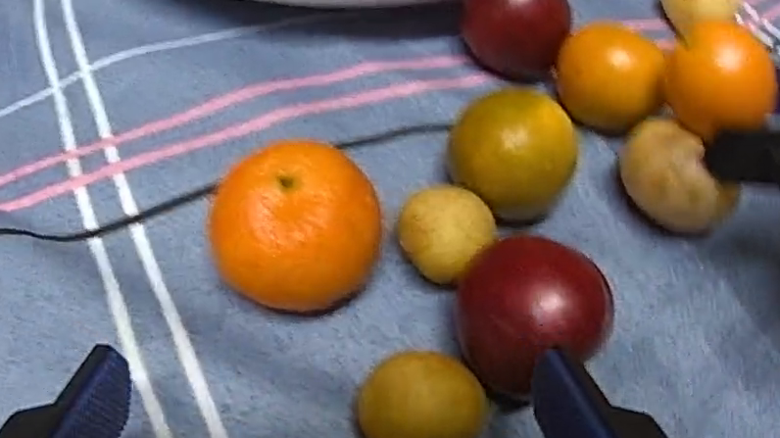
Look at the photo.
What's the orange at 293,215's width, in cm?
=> Around 4.2 centimetres, I'd say.
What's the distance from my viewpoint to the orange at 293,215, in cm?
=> 14.0 centimetres, roughly.
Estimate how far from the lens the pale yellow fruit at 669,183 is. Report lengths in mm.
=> Depth: 154 millimetres.
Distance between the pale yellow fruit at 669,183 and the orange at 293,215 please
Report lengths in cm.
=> Approximately 10.8 centimetres.
